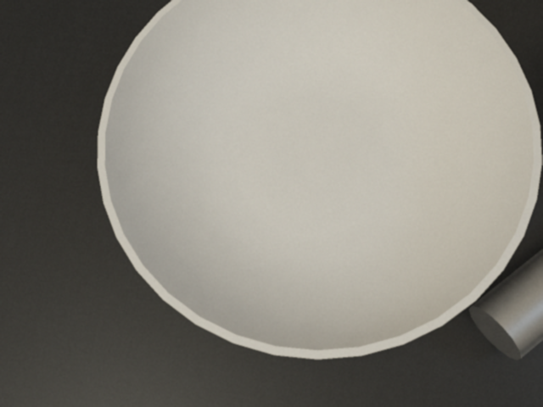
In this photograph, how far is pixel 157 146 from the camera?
0.756 feet

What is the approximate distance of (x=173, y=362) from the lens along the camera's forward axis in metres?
0.223

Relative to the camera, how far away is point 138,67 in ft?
0.727

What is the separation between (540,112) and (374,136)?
0.083 meters

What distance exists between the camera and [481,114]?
22.1 centimetres

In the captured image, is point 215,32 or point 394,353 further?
point 215,32

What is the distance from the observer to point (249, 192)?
239 mm

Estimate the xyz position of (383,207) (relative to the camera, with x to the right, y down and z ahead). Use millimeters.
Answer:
(52, 2, 233)

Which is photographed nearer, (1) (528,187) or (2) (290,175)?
(1) (528,187)

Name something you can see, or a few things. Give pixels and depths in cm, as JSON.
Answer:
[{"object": "bowl", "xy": [319, 167], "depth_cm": 24.1}]

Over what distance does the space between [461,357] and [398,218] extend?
66 mm

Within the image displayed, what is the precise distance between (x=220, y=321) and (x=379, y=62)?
14.6 cm

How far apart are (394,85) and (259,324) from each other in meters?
0.133

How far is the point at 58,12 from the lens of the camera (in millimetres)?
278

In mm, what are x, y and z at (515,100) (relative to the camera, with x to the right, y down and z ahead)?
(100, -42, 206)

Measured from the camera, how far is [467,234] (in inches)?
8.18

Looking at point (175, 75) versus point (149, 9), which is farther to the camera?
point (149, 9)

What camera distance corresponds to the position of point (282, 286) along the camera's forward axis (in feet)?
0.715
